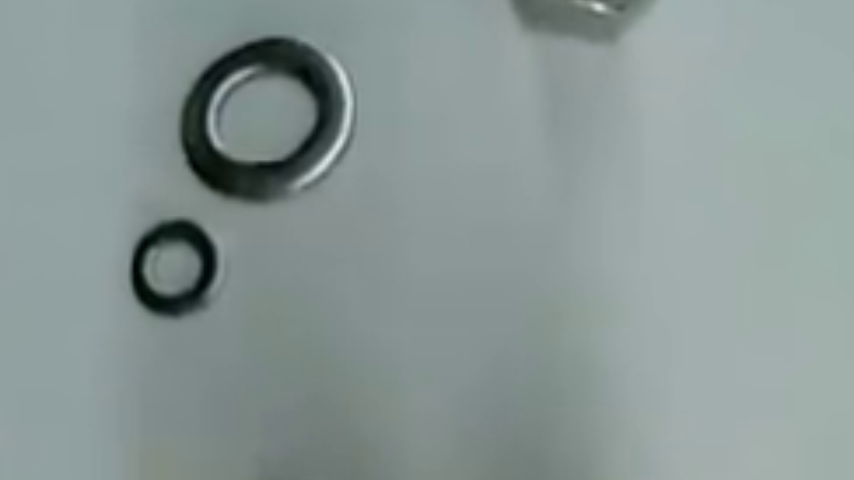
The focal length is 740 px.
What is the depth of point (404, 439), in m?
0.13
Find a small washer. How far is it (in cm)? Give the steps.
Position in the image: (173, 268)
Edge pixels: (175, 218), (175, 317)
Size in pixels = 317 - 218 = 99 px
Real size ~ 1.9 cm
Distance = focal length * real size / size in pixels = 740 * 1.9 / 99 = 14.2 cm
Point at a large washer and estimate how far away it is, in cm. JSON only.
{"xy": [267, 117], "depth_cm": 14.3}
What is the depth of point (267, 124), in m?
0.14
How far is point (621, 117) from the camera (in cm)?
14.2
